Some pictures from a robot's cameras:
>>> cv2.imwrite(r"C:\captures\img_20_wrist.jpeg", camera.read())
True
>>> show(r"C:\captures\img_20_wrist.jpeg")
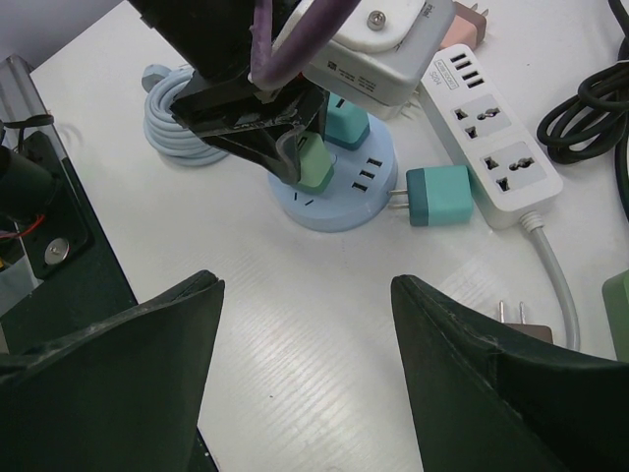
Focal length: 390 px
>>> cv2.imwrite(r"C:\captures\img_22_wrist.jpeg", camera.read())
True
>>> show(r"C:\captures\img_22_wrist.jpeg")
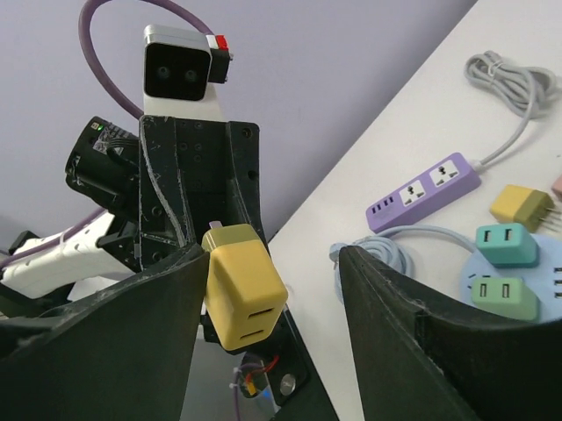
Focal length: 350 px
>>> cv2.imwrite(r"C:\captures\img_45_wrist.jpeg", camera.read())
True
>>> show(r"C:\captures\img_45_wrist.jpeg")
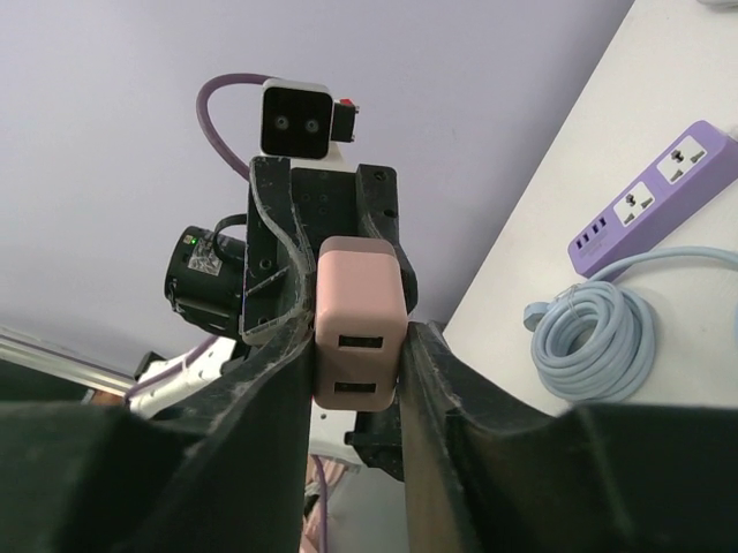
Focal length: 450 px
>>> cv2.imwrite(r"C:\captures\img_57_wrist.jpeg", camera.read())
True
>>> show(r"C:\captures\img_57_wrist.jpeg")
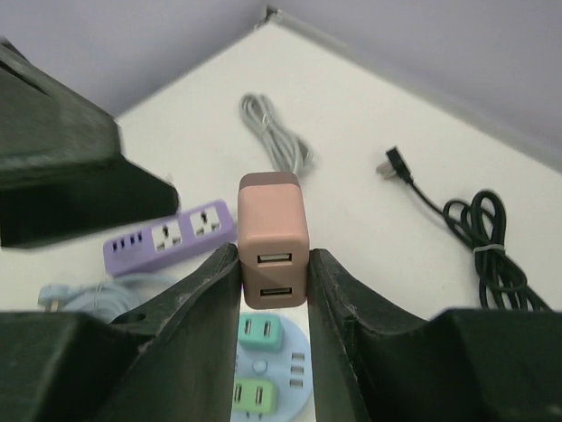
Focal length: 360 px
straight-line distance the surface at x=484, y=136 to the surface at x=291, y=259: 50 centimeters.
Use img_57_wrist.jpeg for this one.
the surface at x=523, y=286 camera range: 35 centimeters.
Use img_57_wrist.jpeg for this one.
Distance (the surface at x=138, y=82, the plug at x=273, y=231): 61 centimeters.
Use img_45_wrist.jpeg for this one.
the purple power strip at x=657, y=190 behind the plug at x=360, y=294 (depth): 26 centimeters.
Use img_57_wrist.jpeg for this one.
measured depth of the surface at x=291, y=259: 12 centimeters.
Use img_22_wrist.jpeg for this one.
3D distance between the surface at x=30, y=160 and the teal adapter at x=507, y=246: 73 centimeters.
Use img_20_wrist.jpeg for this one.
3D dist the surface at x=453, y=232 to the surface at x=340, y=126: 12 centimeters.
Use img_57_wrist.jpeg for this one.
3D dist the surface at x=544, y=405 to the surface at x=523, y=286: 40 centimeters.
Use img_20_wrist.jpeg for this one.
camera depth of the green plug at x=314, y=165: 27 centimeters.
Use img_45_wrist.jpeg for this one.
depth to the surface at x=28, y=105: 60 centimeters.
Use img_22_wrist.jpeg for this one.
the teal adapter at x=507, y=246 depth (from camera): 31 centimeters.
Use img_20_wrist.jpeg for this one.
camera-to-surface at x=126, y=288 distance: 36 centimeters.
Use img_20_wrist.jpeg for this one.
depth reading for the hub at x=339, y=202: 30 centimeters.
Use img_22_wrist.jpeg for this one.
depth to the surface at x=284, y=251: 71 centimeters.
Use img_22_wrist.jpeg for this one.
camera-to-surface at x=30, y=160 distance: 61 centimeters.
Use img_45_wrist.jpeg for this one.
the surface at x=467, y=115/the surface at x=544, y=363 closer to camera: The surface at x=544, y=363.
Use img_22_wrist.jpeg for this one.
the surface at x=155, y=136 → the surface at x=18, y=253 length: 34 centimeters.
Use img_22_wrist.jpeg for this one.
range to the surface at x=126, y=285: 9 centimeters.
